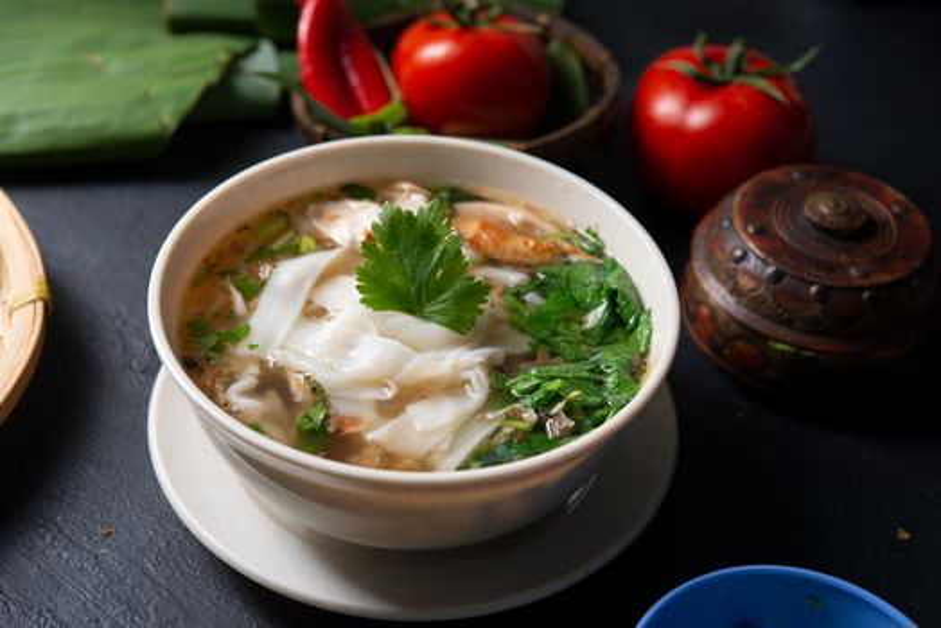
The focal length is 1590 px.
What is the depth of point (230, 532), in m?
0.474
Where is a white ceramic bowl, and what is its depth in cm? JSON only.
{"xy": [388, 488], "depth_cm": 42.9}
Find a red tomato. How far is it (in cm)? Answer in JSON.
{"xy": [715, 124], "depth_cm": 63.0}
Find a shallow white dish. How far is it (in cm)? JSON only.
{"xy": [413, 569], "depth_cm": 46.9}
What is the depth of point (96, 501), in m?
0.516
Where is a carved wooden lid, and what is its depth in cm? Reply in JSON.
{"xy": [819, 261], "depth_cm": 55.0}
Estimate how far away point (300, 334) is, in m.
0.500
